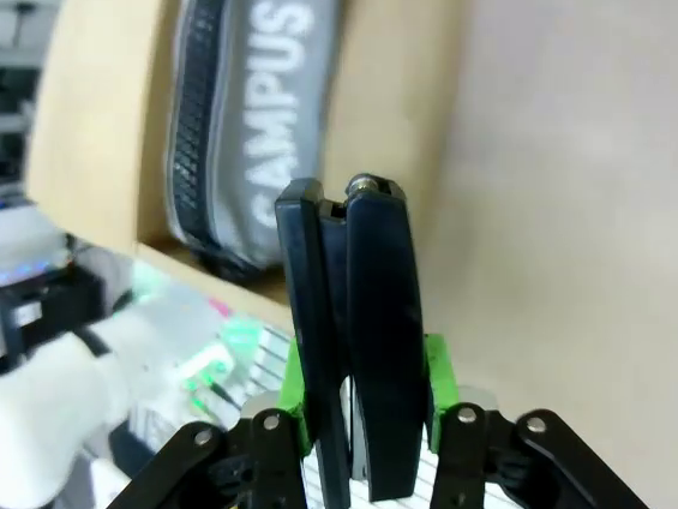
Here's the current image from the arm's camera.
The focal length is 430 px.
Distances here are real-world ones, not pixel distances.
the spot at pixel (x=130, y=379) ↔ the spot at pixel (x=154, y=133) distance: 30.0 cm
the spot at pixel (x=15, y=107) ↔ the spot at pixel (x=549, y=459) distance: 233.6 cm
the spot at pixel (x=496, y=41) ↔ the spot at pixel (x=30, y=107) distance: 196.4 cm
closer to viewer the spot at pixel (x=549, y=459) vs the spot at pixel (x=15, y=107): The spot at pixel (x=549, y=459)
